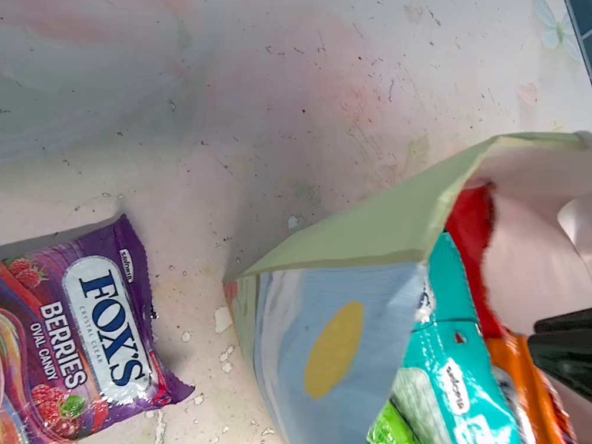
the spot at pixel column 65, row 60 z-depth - 34.7 cm
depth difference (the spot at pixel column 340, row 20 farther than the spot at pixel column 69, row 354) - 14.1 cm
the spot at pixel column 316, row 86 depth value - 40.5 cm
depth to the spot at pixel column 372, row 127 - 41.5 cm
